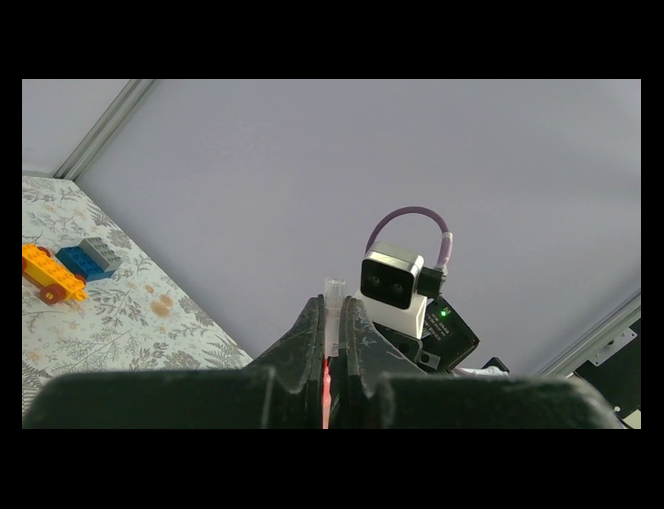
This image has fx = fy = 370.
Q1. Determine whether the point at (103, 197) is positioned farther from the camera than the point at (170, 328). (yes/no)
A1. yes

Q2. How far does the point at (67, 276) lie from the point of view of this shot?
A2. 21.7 inches

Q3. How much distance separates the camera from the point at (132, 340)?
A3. 23.5 inches

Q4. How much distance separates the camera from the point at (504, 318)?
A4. 30.0 inches

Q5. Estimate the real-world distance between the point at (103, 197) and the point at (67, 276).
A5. 13.9 inches

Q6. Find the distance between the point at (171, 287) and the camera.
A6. 31.2 inches

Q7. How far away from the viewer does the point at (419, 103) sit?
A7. 28.9 inches

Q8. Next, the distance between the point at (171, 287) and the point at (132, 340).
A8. 8.2 inches

